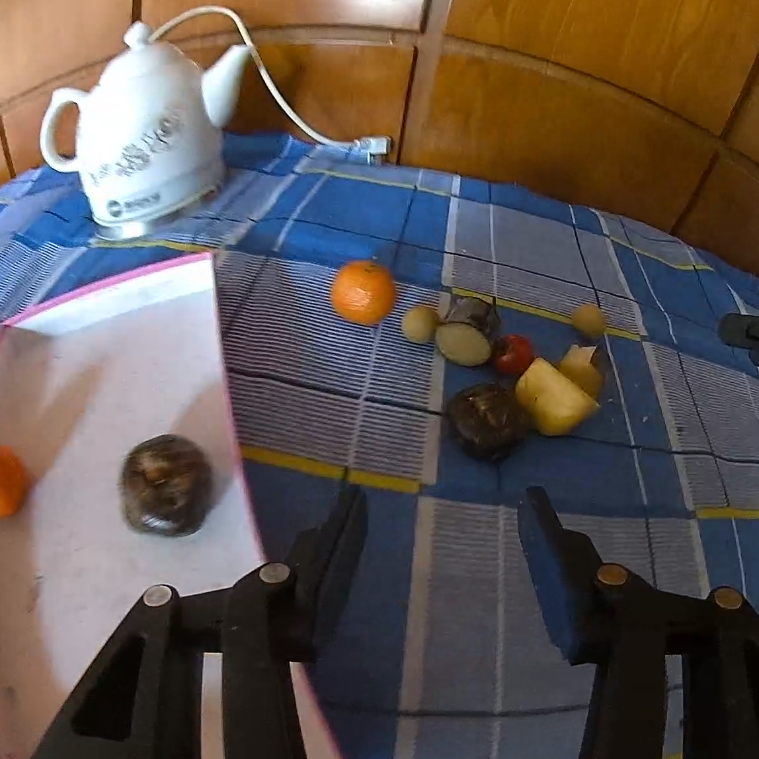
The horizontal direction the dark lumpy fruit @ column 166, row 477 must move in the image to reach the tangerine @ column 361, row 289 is right.
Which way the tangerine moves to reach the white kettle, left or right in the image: left.
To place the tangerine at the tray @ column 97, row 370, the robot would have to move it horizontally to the left in the image.
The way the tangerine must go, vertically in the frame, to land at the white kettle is up.
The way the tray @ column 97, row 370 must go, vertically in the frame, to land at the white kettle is up.
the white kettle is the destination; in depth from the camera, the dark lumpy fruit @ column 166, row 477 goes farther
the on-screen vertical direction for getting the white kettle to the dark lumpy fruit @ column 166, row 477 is down
